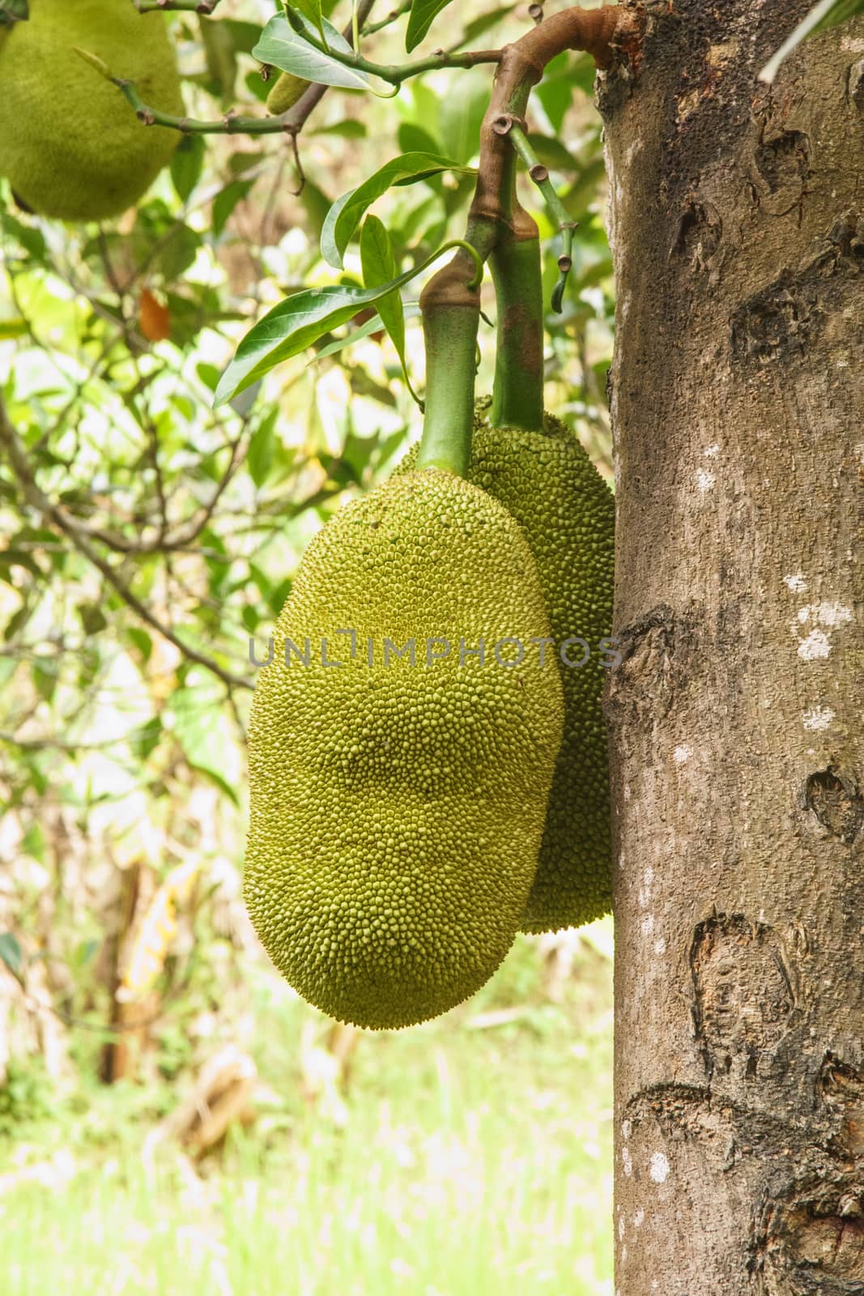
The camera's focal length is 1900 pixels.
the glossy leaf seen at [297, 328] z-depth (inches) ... 45.5
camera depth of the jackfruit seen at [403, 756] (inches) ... 45.2
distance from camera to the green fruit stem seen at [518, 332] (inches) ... 51.2
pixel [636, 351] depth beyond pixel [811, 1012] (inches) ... 6.4
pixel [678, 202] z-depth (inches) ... 44.5
